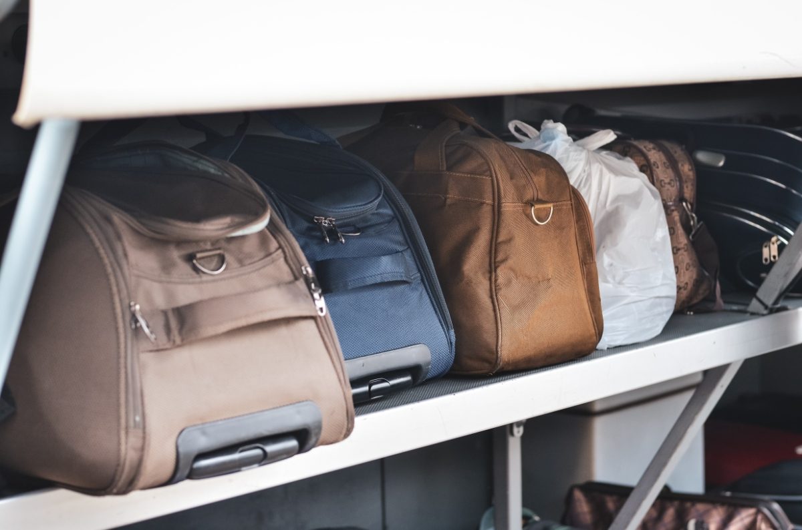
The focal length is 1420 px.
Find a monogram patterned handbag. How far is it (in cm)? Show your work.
Location: (680, 217)
Endpoints: (653, 140), (714, 308)
Apparent size = √((714 − 653)² + (308 − 140)²) = 179 px
Physical size ≈ 28.3 cm
Depth = focal length × physical size / apparent size = 1420 × 28.3 / 179 = 224.5 cm
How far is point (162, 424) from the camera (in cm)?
144.0
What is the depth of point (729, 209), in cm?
240.8
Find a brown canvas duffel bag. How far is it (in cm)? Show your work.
Location: (494, 236)
Endpoints: (408, 107), (572, 356)
Apparent size = √((572 − 408)² + (356 − 107)²) = 298 px
Physical size ≈ 39.2 cm
Depth = focal length × physical size / apparent size = 1420 × 39.2 / 298 = 186.8 cm
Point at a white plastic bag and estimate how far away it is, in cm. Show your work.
Location: (616, 231)
Endpoints: (560, 123), (659, 332)
Apparent size = √((659 − 560)² + (332 − 123)²) = 231 px
Physical size ≈ 33.4 cm
Depth = focal length × physical size / apparent size = 1420 × 33.4 / 231 = 205.3 cm
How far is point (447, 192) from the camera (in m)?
1.874
